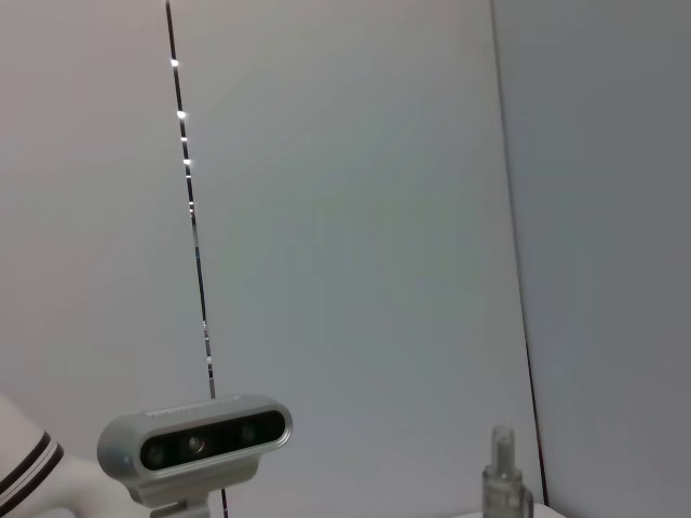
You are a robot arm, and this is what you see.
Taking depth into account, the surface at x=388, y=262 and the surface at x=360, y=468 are 25.5 centimetres apart.
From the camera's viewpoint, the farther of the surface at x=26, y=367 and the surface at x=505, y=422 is the surface at x=505, y=422.
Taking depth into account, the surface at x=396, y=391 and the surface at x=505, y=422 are 15.1 centimetres apart.
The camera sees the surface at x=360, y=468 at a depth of 80.2 centimetres.
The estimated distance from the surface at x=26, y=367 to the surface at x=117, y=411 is 10.5 centimetres.
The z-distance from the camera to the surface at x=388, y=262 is 81.4 centimetres.
